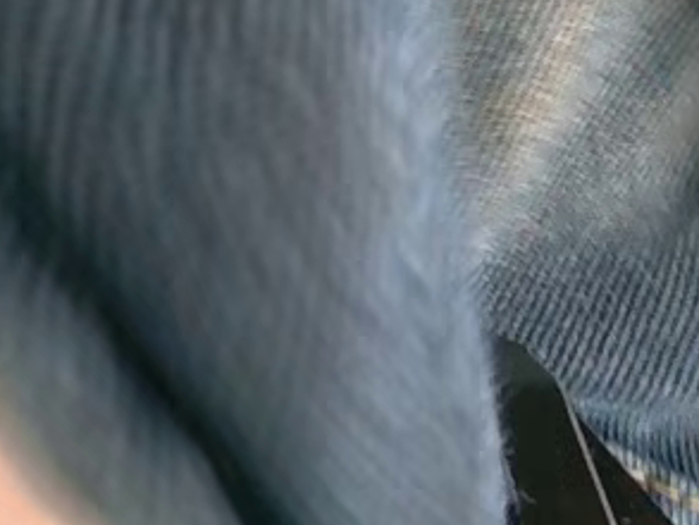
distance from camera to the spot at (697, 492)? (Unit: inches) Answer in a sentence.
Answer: Looking through the camera, the spot at (697, 492) is about 4.1 inches away.
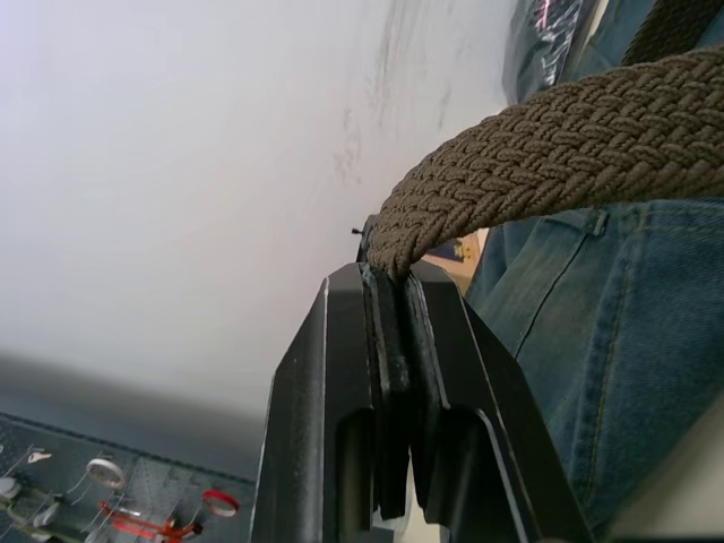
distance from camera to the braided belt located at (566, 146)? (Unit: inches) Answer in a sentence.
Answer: Looking through the camera, the braided belt located at (566, 146) is about 2.8 inches away.
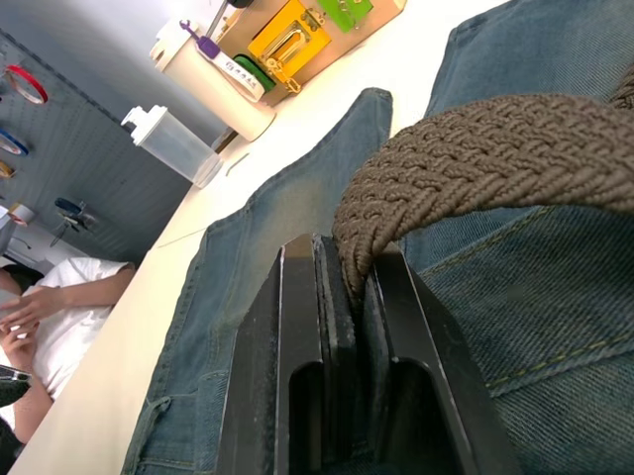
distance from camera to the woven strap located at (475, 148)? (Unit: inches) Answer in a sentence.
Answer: Looking through the camera, the woven strap located at (475, 148) is about 2.7 inches away.
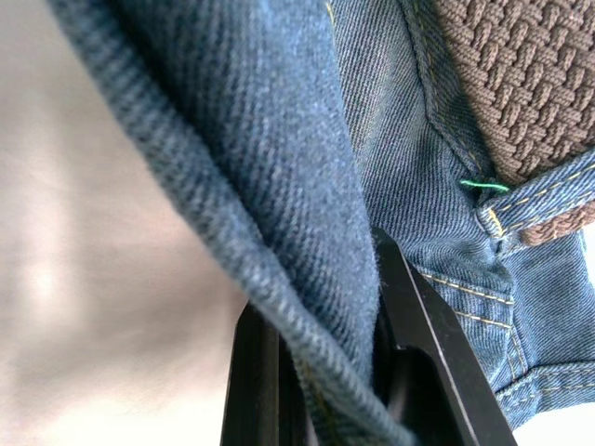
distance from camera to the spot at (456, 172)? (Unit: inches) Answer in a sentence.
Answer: Looking through the camera, the spot at (456, 172) is about 3.7 inches away.
